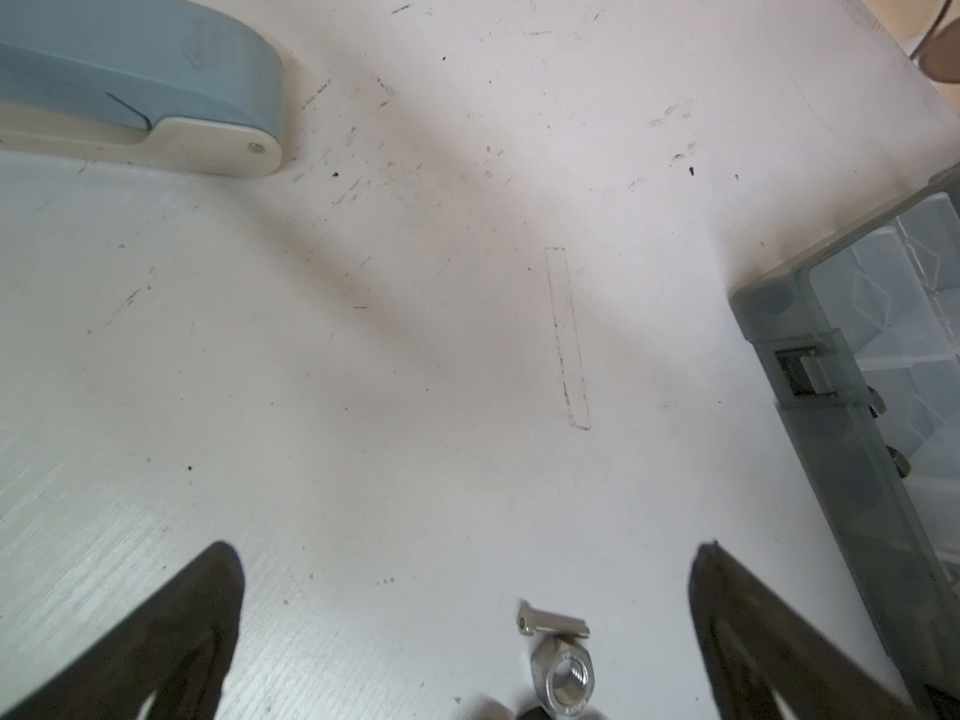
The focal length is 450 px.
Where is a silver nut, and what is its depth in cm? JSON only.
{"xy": [561, 659], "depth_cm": 19.1}
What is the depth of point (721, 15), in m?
0.323
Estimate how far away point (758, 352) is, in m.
0.266
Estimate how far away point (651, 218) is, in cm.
26.7
